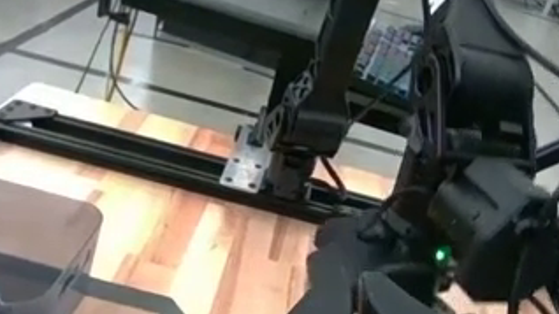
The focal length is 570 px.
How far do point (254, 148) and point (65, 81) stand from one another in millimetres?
2324

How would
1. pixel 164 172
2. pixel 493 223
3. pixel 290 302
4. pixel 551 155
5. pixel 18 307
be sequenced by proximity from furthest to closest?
pixel 164 172
pixel 551 155
pixel 290 302
pixel 18 307
pixel 493 223

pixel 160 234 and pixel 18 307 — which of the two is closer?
pixel 18 307

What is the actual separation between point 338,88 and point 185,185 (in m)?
0.231

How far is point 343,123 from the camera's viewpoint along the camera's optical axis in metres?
0.653

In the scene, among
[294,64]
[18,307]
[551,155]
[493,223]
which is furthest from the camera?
[294,64]

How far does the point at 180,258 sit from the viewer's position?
60.2 centimetres

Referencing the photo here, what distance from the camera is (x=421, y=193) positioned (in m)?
0.391

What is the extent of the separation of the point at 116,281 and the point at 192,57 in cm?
306.8

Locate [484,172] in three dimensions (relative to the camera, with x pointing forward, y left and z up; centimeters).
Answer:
(34.8, -12.7, -1.0)

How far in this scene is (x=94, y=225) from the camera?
504 mm

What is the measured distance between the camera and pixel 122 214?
2.124 ft

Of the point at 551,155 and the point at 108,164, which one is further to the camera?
the point at 108,164

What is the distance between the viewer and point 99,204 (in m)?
0.654

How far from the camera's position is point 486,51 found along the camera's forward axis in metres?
0.372

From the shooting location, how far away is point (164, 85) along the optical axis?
3.060 meters

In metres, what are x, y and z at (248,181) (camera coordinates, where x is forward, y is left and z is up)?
(0.734, 0.039, -0.032)

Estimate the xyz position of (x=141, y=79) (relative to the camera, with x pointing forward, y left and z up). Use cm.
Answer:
(306.1, 72.3, 40.2)

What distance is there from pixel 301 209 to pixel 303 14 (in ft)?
1.486

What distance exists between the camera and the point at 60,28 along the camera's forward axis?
3.435m

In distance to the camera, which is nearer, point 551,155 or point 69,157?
point 551,155

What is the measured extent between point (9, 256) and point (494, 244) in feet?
1.463

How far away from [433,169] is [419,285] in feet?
0.272
